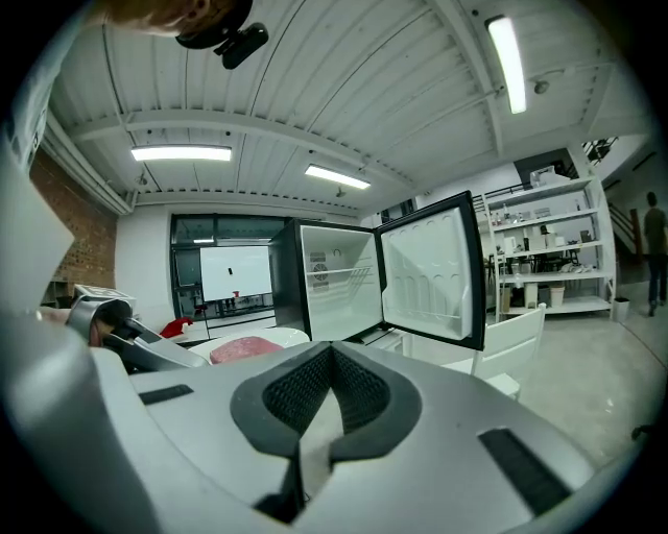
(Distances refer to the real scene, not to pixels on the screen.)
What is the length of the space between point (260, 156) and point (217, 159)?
0.793 metres

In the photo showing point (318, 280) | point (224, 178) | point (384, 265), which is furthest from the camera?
point (224, 178)

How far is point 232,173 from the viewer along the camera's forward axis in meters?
2.265

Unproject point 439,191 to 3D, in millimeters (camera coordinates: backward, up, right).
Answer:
(-3113, 1737, 2559)

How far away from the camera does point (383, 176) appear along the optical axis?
8.935 ft

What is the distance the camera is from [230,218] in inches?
124.32

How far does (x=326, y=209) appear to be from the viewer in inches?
162.59

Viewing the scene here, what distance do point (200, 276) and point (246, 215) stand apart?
1.834 m

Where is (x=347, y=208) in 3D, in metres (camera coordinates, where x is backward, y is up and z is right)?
(-4.503, 1.675, 0.443)

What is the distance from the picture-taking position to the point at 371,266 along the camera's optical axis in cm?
74.8

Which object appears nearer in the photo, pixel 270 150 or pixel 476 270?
pixel 476 270

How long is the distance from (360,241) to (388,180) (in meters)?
3.070

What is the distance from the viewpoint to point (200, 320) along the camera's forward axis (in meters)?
2.660

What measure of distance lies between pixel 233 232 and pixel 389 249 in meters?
3.624

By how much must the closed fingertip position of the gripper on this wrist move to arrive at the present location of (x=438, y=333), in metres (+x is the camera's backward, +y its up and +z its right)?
(-0.324, -0.171, 0.354)

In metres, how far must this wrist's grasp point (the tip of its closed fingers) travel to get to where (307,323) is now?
0.410

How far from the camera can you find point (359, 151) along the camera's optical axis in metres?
2.231

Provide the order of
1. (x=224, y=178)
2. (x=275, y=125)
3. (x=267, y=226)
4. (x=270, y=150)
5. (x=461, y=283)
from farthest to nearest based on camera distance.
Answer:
(x=267, y=226), (x=224, y=178), (x=270, y=150), (x=275, y=125), (x=461, y=283)

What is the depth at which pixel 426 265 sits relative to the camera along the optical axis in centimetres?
50.6

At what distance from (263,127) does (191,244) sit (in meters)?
2.745

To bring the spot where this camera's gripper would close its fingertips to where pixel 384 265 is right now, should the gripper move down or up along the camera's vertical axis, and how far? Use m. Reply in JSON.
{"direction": "up", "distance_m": 0.049}

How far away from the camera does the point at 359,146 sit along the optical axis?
83.30 inches

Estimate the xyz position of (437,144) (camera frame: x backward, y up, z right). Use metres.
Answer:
(-1.932, 1.988, 1.749)

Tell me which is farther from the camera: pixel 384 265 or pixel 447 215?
pixel 384 265

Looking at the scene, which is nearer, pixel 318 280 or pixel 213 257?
pixel 318 280

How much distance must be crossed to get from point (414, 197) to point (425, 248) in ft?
12.973

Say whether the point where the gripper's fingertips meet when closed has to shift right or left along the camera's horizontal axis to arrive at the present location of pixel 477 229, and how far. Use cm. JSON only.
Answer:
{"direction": "right", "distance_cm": 41.0}
